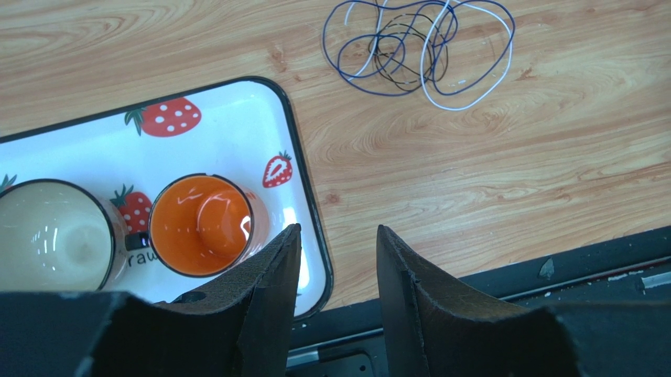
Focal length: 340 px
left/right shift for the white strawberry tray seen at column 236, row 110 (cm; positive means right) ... -11.6
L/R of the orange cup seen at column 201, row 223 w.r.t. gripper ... left
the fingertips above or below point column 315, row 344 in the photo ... above
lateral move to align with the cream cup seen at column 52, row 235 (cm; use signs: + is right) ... -29.4
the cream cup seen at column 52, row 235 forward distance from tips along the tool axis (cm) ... 10.2
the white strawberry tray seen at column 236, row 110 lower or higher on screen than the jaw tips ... higher
